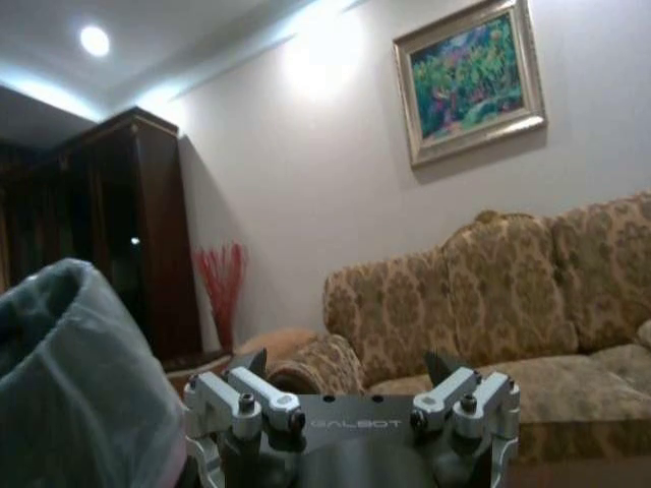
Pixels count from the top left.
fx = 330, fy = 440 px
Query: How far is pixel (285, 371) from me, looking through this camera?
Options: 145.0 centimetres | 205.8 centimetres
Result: 145.0 centimetres
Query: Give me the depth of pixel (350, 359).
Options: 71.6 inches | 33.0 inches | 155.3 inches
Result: 71.6 inches
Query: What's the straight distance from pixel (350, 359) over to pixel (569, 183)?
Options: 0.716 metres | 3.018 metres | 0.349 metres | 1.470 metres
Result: 1.470 metres
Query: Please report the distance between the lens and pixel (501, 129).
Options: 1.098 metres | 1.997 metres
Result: 1.997 metres
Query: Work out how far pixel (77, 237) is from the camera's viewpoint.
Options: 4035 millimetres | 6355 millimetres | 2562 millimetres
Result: 2562 millimetres
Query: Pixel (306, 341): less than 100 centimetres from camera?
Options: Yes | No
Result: No
